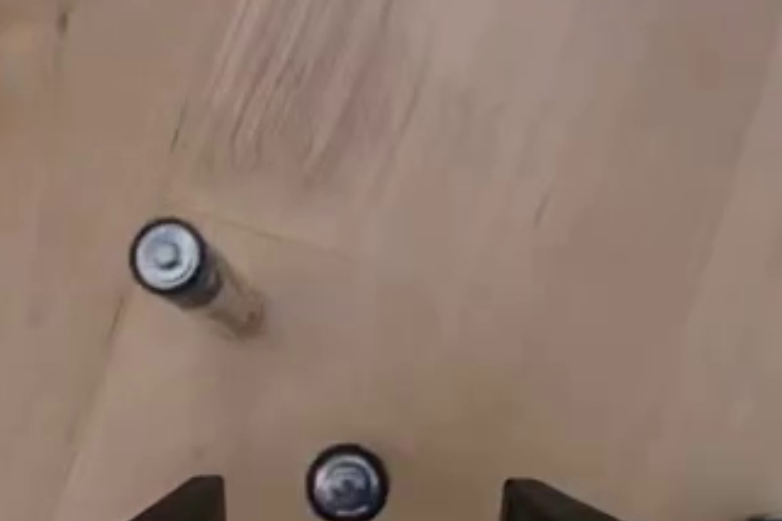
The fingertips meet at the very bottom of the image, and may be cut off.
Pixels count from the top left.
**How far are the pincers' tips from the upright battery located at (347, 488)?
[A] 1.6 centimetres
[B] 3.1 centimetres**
A

